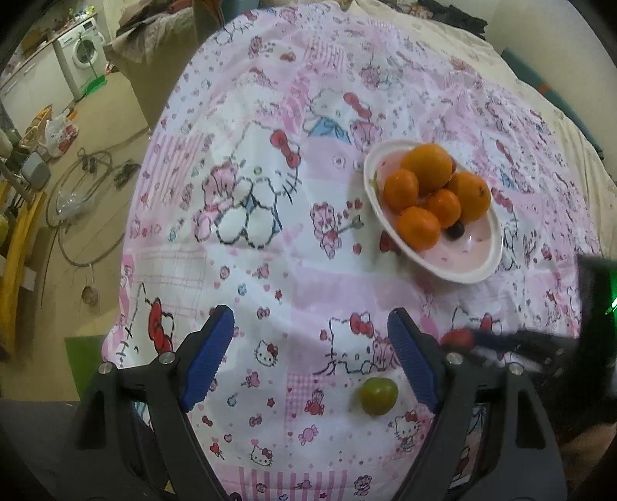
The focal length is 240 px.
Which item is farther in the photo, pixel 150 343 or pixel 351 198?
pixel 351 198

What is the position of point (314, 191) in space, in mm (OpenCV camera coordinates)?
(4, -54, 224)

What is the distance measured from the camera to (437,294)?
209 millimetres

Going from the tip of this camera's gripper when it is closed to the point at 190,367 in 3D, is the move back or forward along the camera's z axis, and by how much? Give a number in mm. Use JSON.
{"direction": "back", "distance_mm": 64}

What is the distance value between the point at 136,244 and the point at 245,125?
0.177 meters

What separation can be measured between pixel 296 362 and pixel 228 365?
0.162ft

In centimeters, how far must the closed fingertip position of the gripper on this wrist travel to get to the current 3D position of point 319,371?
6.3

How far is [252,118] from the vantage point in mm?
227

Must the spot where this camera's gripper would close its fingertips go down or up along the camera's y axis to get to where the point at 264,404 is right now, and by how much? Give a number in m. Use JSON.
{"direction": "down", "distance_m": 0.076}

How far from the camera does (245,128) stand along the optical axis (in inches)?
8.76

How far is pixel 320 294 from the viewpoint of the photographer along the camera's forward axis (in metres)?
0.185

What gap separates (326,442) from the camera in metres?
0.133

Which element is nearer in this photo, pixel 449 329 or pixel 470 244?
pixel 449 329

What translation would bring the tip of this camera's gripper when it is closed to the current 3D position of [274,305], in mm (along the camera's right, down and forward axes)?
(-26, 8, 40)

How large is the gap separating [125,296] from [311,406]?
216 mm

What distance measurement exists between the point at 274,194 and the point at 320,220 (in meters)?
0.048

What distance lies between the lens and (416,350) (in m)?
0.080

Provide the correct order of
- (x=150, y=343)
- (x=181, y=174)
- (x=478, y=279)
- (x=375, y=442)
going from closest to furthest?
(x=375, y=442) → (x=150, y=343) → (x=478, y=279) → (x=181, y=174)

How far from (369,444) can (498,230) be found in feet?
0.909

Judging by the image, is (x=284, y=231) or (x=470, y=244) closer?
(x=284, y=231)

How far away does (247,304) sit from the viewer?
163 millimetres

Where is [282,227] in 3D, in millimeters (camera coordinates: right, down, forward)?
(-22, -16, 188)

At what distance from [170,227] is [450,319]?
0.938 ft

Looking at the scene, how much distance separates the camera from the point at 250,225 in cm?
18.3

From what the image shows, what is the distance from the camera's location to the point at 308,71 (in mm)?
316

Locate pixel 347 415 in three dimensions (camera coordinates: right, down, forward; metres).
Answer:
(0.029, 0.130, 0.148)

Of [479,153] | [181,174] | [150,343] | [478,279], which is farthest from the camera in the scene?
[479,153]
